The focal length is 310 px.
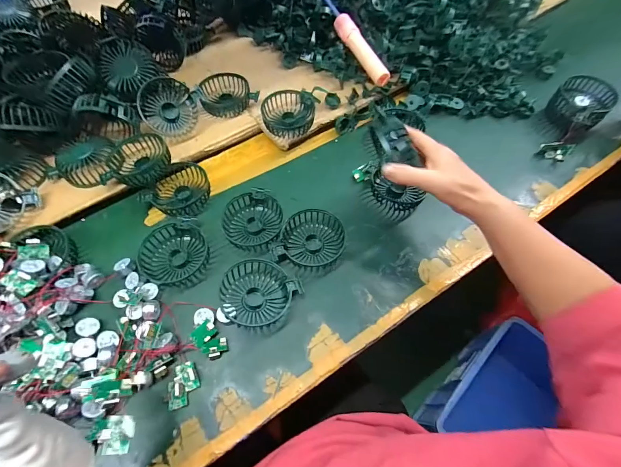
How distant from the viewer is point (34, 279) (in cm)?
37.9

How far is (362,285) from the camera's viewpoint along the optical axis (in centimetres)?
41.4

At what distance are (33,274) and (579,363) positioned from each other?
23.59 inches

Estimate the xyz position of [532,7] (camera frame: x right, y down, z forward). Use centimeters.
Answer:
(49.3, -50.1, 70.1)

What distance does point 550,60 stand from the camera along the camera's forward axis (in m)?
0.67

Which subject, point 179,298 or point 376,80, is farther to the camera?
point 376,80

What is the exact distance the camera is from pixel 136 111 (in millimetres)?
487

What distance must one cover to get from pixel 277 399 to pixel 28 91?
0.59m

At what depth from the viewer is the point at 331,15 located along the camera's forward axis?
1.983 feet

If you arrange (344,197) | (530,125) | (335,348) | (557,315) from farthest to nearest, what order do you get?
1. (530,125)
2. (344,197)
3. (335,348)
4. (557,315)

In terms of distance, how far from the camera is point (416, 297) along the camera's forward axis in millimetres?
404

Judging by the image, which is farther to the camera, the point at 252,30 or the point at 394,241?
the point at 252,30

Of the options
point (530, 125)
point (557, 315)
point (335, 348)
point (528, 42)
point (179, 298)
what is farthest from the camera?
point (528, 42)

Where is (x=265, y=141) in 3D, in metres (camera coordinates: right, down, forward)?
(-0.080, -0.160, 0.544)

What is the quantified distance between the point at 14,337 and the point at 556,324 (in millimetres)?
581

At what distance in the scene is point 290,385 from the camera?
352 millimetres

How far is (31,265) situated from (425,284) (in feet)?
1.66

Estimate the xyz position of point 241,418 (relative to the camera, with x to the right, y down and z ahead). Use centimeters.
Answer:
(-7.7, 20.3, 33.3)

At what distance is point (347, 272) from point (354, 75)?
403mm

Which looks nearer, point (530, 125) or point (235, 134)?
point (235, 134)

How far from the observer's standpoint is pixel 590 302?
27.9 cm

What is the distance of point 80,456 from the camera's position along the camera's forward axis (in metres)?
0.22

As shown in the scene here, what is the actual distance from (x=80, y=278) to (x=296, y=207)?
30.7 cm
